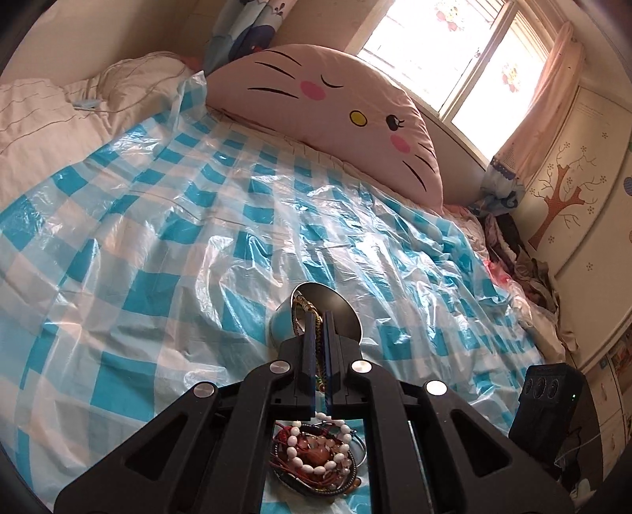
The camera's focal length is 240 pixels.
* **depth reading for the spot at pixel (480, 131):** 113.0 cm
* **the spot at pixel (308, 53) camera depth:** 66.6 cm
* **closer one (the spot at pixel (319, 248), the spot at pixel (292, 265)):** the spot at pixel (292, 265)
* **depth to the spot at pixel (314, 142):** 83.7 cm
* **d(the spot at pixel (314, 142), the spot at pixel (363, 74)):** 35.4 cm
* **the spot at pixel (184, 265) range from camera:** 25.0 cm
* **camera depth of the spot at pixel (363, 74):** 73.8 cm
